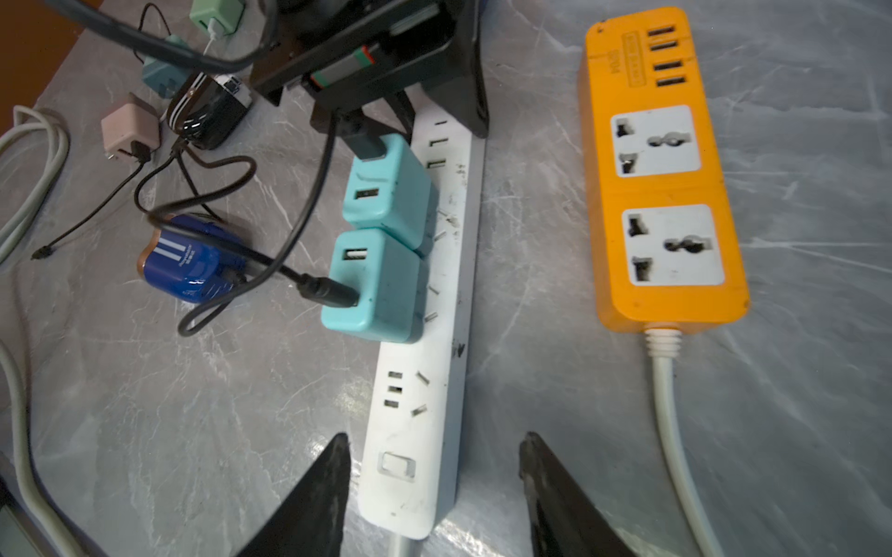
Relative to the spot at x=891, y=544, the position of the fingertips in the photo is higher.
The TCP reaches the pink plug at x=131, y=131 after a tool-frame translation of 11.4 inches left, 2.7 inches up and 10.0 inches forward.
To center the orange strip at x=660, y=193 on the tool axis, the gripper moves 4.0 inches right and 2.1 inches up.
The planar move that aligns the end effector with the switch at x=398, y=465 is 0.7 inches left and 1.9 inches down.
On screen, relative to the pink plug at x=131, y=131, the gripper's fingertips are lower.
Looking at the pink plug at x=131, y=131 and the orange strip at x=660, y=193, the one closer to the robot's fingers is the orange strip.
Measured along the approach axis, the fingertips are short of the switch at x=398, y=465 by 1.0 inches.
